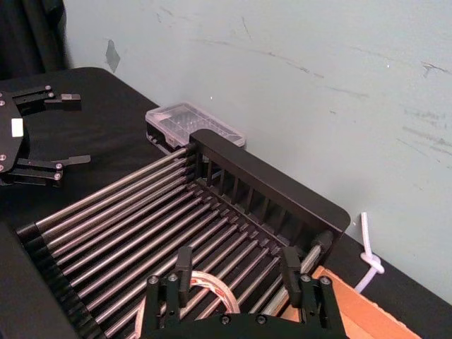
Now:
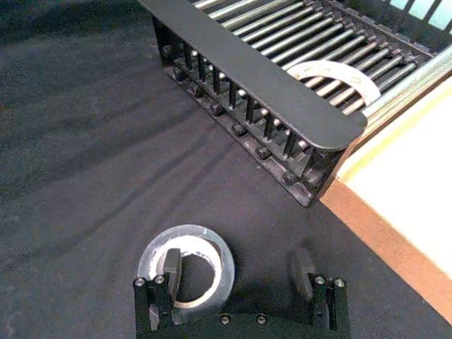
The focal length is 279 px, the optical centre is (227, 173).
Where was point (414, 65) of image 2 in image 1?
[278, 258]
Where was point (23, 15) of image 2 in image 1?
out of view
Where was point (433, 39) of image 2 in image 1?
[290, 234]
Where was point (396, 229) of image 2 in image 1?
out of view
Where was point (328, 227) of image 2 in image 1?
out of view
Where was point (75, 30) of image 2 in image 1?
out of view
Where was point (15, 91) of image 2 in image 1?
out of view
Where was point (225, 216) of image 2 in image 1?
out of view
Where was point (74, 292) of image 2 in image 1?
out of view
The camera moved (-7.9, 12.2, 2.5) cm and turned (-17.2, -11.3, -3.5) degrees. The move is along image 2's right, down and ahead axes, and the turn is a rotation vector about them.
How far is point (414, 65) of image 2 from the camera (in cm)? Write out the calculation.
In image 1: (278, 258)
Lens distortion: small
Corrected for the turn = (278, 258) rotated by (17.2, 11.3, 3.5) degrees = (331, 178)
Parallax in y = 178 − 65 = 113 px
Pixels from centre = 178 − 173 = 5 px
Depth = (focal length × move down − pixels from centre × move ahead) ÷ parallax = (279 × 12.2 − 5 × 2.5) ÷ 113 = (3403.8 − 12.5) ÷ 113 = 3391.3 ÷ 113 = 30.0 cm
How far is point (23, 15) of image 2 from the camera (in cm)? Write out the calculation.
In image 1: out of view, so can't triangulate
Estimated depth ≈ 37.4 cm
